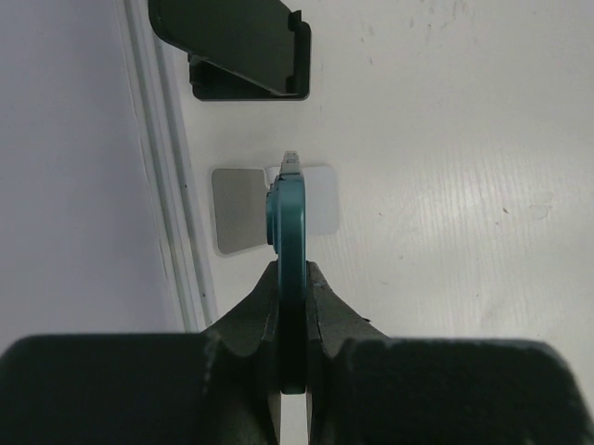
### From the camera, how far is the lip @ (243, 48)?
256 millimeters

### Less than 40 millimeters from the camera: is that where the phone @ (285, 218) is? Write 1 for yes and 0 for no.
0

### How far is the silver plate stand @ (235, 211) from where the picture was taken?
262 millimeters

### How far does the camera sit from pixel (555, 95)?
317 millimeters

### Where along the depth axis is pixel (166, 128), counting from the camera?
384 millimeters

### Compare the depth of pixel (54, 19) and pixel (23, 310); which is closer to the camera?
pixel (23, 310)

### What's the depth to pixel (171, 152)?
386 millimeters

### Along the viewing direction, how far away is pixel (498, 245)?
337 millimeters

